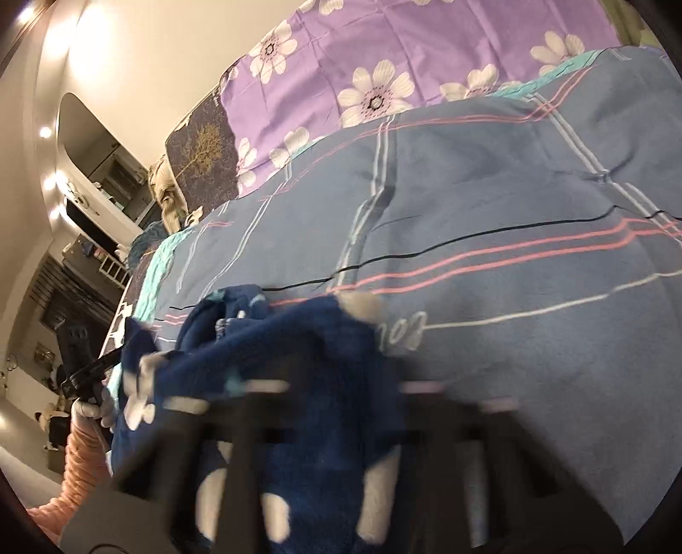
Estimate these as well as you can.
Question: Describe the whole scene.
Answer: A tilted, wide-angle view shows a blue-grey sheet with pink, white and black lines, with purple floral fabric beyond it. A soft navy cloth with white spots lies in front, near the blurry dark jaws of the gripper. At the left, a person's gloved hand holds a black device, and a room with ceiling lights is visible behind.

Question: Does the gap between the lens and the spot at pixel column 164, row 243 exceed 600 mm?
Answer: yep

Question: Of the purple floral pillow at pixel column 426, row 56 and the spot at pixel column 524, row 203, which one is farther from the camera?
Answer: the purple floral pillow at pixel column 426, row 56

Question: What depth does the camera see the spot at pixel column 212, row 329 at, in millimeters?
Answer: 272 mm

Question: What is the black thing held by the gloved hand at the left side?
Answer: A hand-held gripper device

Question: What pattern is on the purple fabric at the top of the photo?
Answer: It has large white flowers with dark centers.

